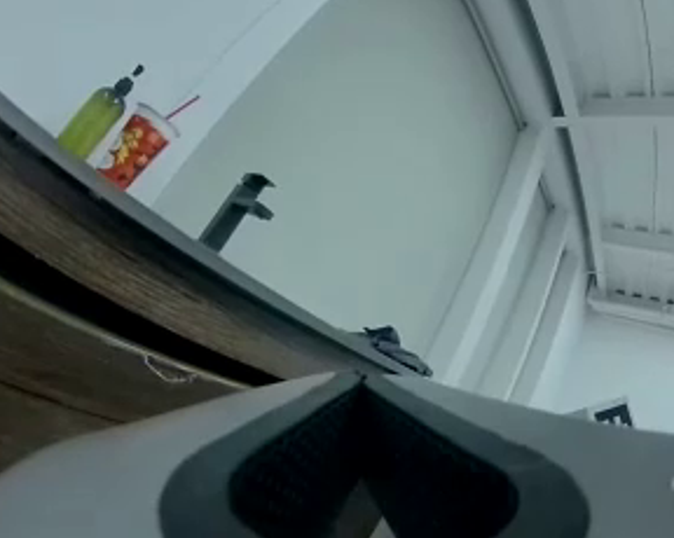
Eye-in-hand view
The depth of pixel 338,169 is 1396 millimeters.
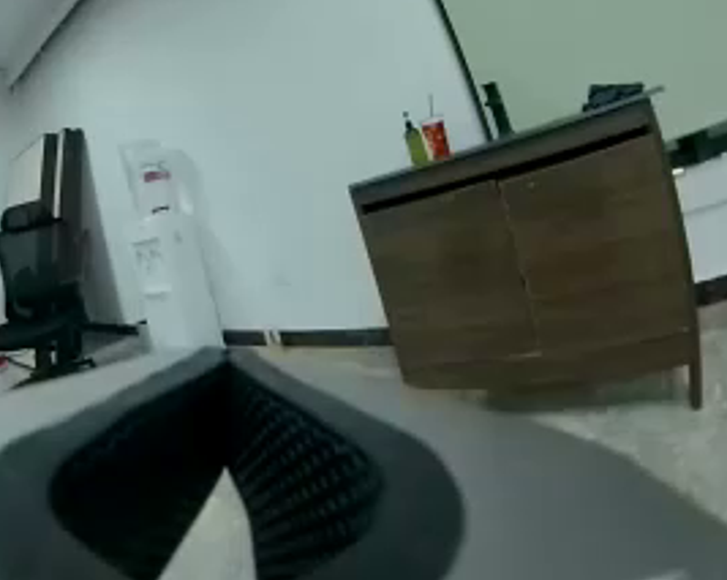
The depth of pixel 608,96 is 1051 millimeters.
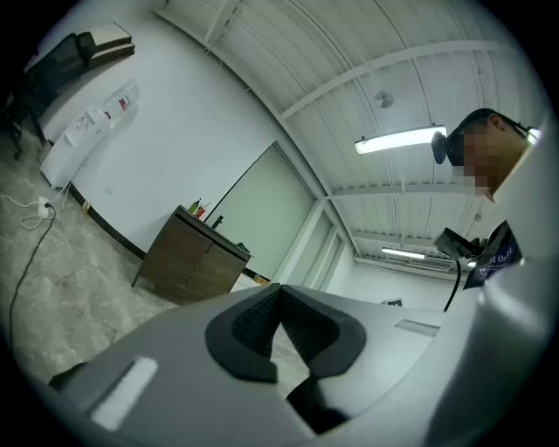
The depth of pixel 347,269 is 5366 millimeters.
